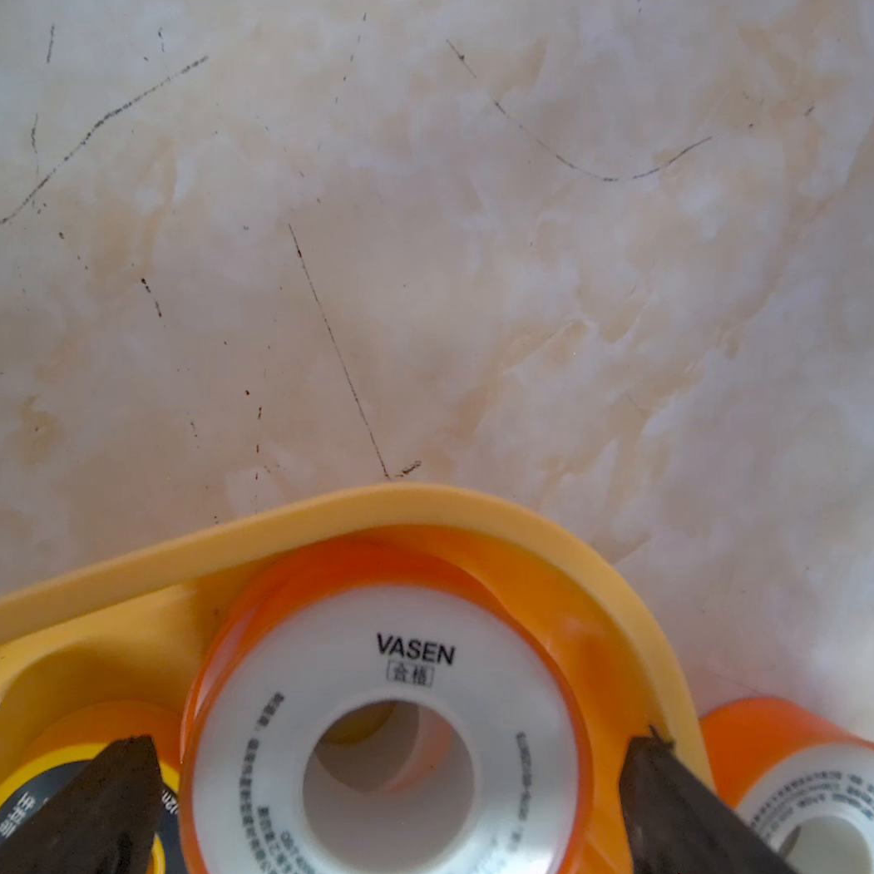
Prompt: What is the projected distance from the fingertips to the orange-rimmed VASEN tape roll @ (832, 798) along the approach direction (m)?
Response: 0.026 m more.

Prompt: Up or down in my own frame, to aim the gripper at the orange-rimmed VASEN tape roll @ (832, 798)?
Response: You'd move down.

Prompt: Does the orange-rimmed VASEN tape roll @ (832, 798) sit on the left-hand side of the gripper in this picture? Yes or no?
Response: No.

